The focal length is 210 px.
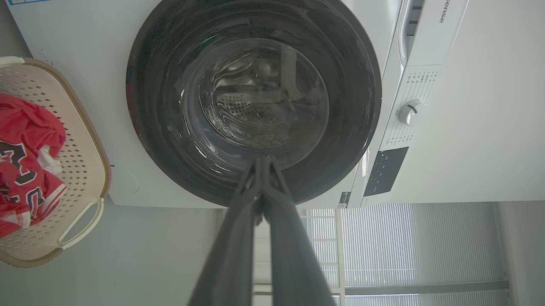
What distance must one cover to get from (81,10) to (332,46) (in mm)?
446

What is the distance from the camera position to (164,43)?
1.164ft

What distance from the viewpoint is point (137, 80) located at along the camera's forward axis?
383 mm

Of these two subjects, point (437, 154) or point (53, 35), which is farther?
point (437, 154)

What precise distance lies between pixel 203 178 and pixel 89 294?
490 mm

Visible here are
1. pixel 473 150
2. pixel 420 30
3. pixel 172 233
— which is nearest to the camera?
pixel 420 30

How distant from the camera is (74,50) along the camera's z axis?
389mm

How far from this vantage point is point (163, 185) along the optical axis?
57.7 cm

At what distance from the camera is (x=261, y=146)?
0.540 m

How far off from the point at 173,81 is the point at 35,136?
0.859 feet

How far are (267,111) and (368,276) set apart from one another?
2320mm

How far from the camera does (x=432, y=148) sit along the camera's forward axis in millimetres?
534

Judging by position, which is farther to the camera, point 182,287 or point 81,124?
point 182,287

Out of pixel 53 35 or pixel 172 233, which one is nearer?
pixel 53 35

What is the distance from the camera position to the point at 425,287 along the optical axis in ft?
6.241

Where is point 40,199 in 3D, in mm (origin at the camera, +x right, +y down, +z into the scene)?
(-427, 98, 369)

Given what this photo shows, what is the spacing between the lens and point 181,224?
3.846 feet

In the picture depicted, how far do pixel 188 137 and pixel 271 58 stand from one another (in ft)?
0.816

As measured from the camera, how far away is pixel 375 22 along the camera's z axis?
36.0 cm

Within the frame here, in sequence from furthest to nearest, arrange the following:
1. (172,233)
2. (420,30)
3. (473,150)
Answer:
(172,233), (473,150), (420,30)

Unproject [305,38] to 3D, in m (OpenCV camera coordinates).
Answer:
(0.062, -0.190, 0.361)

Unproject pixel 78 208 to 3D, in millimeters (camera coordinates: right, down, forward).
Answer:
(-390, 125, 414)

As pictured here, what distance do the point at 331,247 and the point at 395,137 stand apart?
1921 mm
